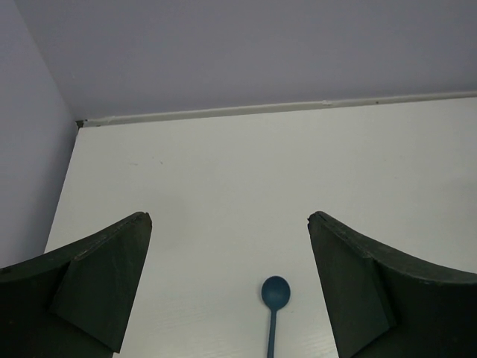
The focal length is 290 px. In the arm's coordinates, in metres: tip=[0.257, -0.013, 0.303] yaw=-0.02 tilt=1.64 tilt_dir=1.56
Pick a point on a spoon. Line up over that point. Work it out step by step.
Spoon: pixel (276, 289)
Going straight down, the gripper lands at: (228, 355)
Error right in the image ≈ 0.066 m
Error up in the image ≈ 0.083 m
Image right, in the arm's axes = (cos(yaw), sin(yaw)) = (cos(-0.02), sin(-0.02)) = (1.000, -0.020)
Image up, in the arm's axes = (-sin(yaw), cos(yaw)) = (0.020, 1.000)
Move = error right * image right + error up * image up = 0.066 * (1.000, -0.020) + 0.083 * (0.020, 1.000) = (0.068, 0.082) m
Goal = tip + move = (0.257, -0.013) + (0.068, 0.082) = (0.325, 0.069) m
Distance to move = sqrt(0.068^2 + 0.082^2) = 0.107 m
Lined up before moving (within 0.02 m)? 0.107 >= 0.02, so no
